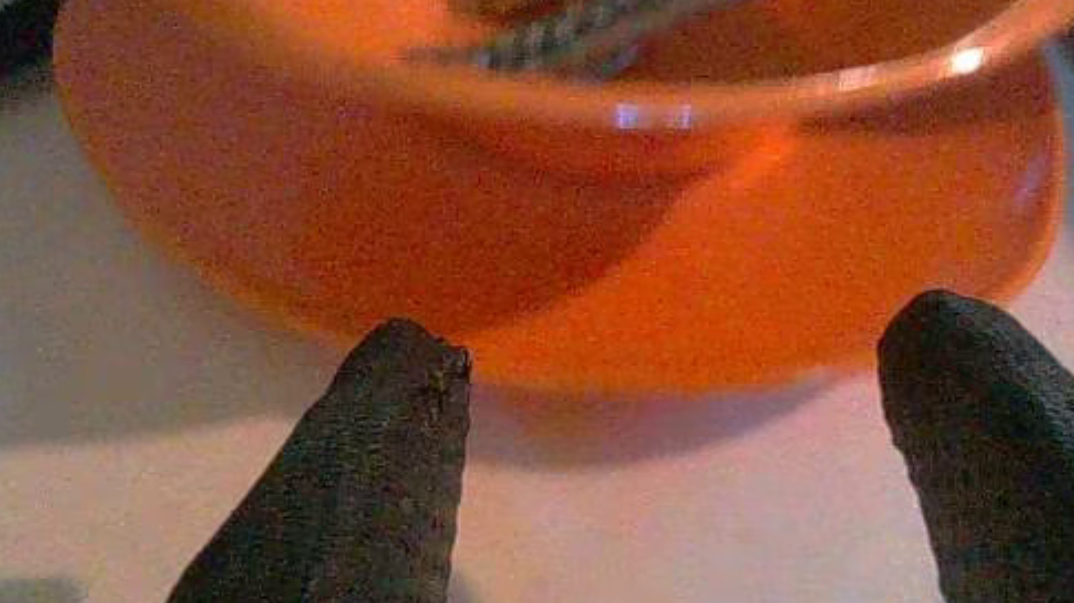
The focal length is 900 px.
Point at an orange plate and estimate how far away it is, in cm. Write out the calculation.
Location: (762, 271)
Opposite edges: (82, 141), (1043, 253)
Span in pixels = √((1043 - 82)² + (253 - 141)²) = 968 px
Physical span ≈ 18.0 cm
Depth = focal length × physical span / span in pixels = 900 × 18.0 / 968 = 16.7 cm
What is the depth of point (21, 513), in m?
0.142
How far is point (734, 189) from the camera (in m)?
0.185
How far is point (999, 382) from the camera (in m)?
0.079
